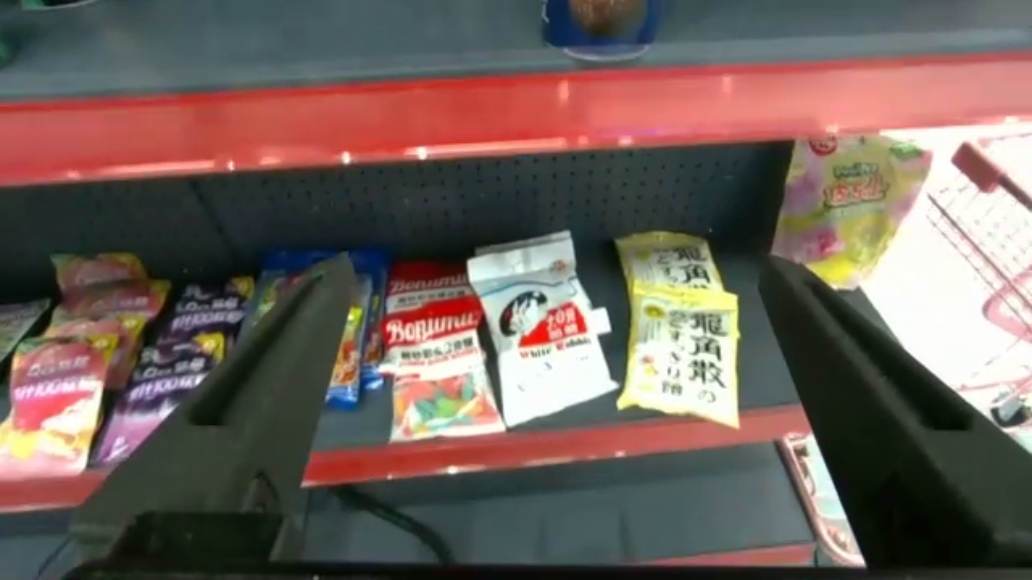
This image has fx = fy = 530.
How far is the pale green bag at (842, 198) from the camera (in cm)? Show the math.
Physical span ≈ 16.3 cm
Opposite edges: (789, 172), (898, 227)
Apparent span = √((898 − 789)² + (227 − 172)²) = 122 px
Depth = focal length × physical span / apparent span = 530 × 16.3 / 122 = 70.8 cm
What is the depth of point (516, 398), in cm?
60.5
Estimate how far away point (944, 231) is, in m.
0.69
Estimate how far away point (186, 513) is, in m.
0.06
